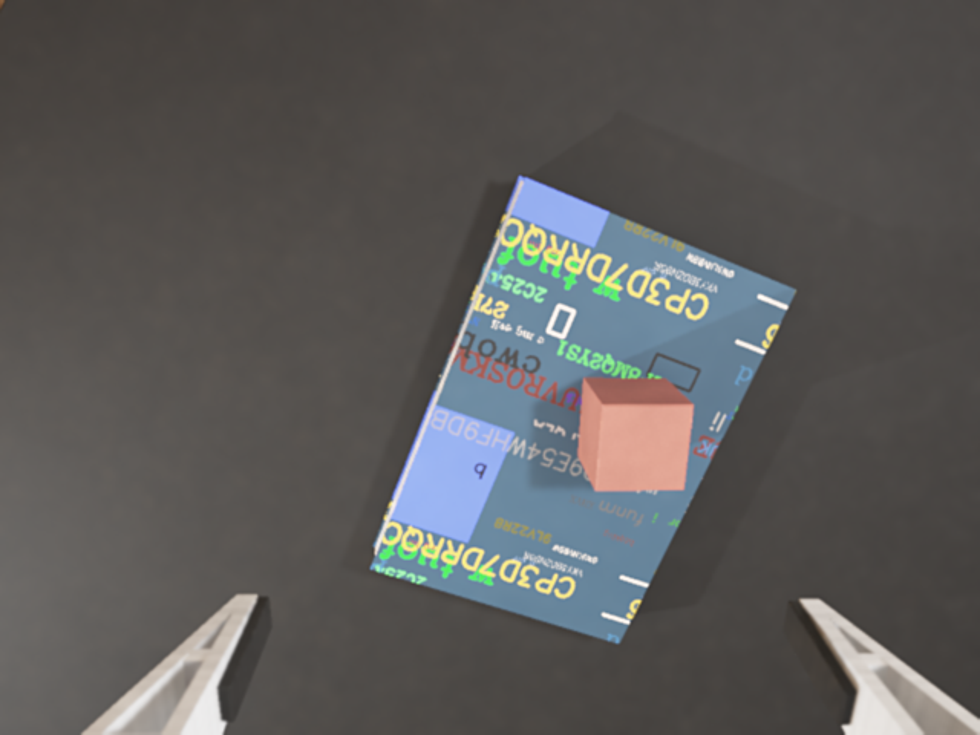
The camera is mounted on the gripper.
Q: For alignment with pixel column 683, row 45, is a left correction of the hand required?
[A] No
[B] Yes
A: A
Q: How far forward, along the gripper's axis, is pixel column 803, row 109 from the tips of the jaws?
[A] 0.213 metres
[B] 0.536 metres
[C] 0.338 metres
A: C
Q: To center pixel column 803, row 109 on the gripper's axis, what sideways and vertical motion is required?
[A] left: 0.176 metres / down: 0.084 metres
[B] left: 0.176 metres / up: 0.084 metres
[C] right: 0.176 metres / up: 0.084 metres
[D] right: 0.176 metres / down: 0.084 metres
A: C
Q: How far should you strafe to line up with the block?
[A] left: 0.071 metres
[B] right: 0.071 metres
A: B
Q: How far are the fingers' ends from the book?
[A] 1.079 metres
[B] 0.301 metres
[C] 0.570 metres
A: B
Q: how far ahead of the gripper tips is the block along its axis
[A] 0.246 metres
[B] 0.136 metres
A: A
